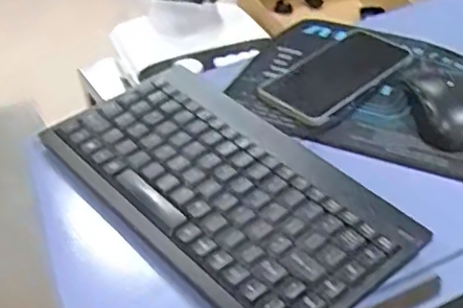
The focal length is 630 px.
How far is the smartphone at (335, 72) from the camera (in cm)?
63.1
